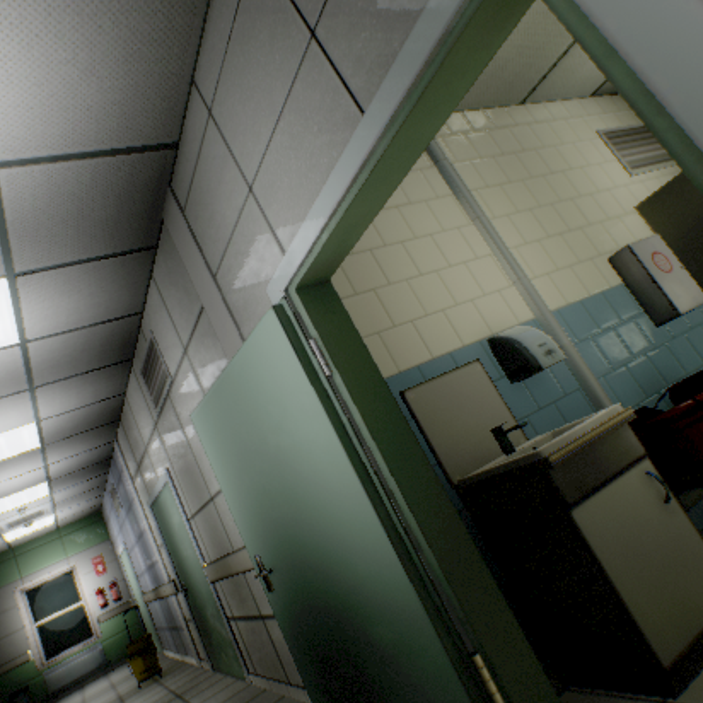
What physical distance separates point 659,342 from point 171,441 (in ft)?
13.5

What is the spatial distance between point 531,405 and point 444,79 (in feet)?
7.11

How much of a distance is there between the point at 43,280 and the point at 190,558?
144 inches

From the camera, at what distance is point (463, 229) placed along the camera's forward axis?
372 cm

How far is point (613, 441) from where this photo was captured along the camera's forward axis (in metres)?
2.58

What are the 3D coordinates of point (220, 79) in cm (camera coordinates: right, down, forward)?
(-61, -127, 245)

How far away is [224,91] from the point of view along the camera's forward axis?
8.05 feet

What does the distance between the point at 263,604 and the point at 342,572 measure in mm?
1994

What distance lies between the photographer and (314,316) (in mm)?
2439

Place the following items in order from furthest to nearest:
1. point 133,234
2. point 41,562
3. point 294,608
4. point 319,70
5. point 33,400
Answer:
point 41,562 > point 33,400 > point 133,234 > point 294,608 > point 319,70

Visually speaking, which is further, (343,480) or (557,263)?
(557,263)

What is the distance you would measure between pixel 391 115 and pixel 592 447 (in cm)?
168

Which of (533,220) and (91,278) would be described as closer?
(91,278)

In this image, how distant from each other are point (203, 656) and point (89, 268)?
549cm

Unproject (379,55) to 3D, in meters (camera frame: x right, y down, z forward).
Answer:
(0.08, -0.91, 1.67)

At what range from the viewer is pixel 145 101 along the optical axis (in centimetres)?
261

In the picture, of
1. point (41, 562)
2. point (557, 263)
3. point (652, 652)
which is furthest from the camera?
point (41, 562)

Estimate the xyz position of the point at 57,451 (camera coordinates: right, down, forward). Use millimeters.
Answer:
(-3961, 1335, 6936)

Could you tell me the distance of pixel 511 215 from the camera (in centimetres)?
400

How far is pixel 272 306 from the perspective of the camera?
246 cm

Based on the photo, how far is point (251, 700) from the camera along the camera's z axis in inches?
182

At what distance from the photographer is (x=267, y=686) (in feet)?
15.5

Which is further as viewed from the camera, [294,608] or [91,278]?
[91,278]
